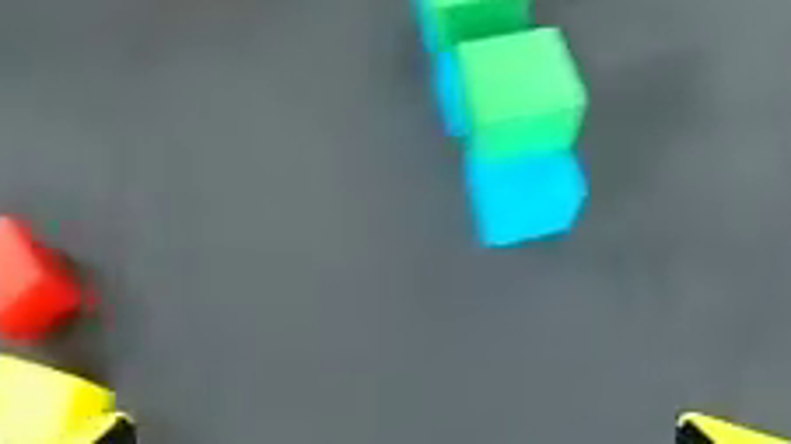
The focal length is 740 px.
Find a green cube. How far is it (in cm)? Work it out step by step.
Position in the image: (523, 89)
Edge pixels: (513, 36), (533, 153)
Size in pixels = √((533 − 513)² + (153 − 36)²) = 119 px
Real size ≈ 3.6 cm
Depth = focal length × real size ÷ size in pixels = 740 × 3.6 ÷ 119 = 22.4 cm
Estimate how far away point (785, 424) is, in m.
0.220
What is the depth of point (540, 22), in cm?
29.5
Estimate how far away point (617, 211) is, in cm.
25.8
